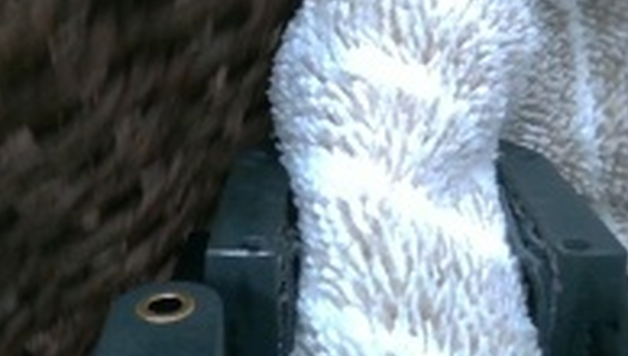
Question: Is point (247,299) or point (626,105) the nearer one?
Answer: Point (247,299)

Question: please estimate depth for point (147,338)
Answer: Around 68 mm

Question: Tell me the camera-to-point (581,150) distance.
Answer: Around 103 mm

